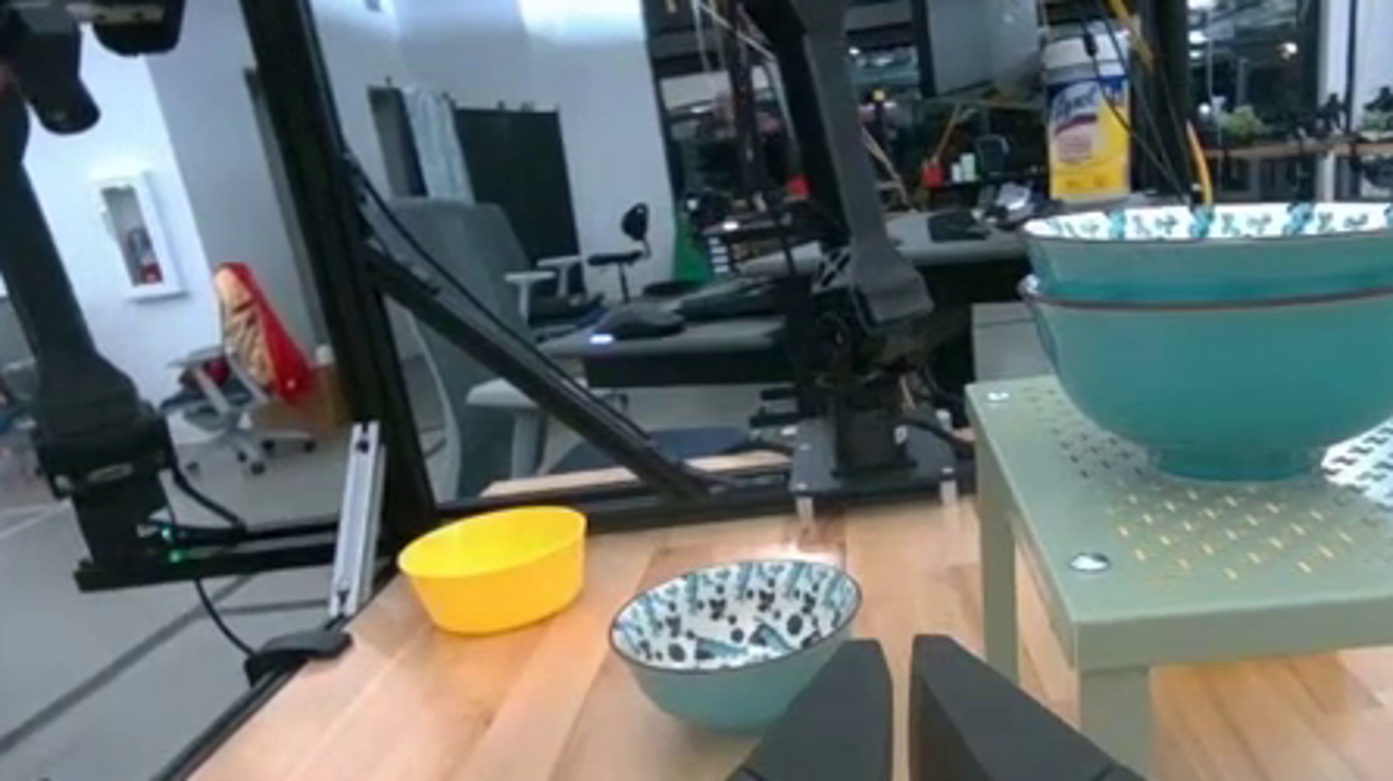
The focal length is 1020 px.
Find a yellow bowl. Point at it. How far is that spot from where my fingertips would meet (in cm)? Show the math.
Where the fingertips would meet: at (902, 678), depth ≈ 10.9 cm
Yellow bowl: at (523, 563), depth ≈ 61.6 cm
Forward = object depth − fingertip depth = 61.6 − 10.9 = 50.7 cm
Right of the fingertips ≈ -18.1 cm
Down from the fingertips ≈ 1.7 cm
Straight-line distance = √(forward² + right² + down²) = √(50.7² + (-18.1)² + 1.7²) = 53.9 cm
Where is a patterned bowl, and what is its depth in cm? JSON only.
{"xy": [726, 638], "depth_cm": 52.2}
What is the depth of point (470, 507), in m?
0.819
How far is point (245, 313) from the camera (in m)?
4.675
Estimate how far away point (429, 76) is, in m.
5.458
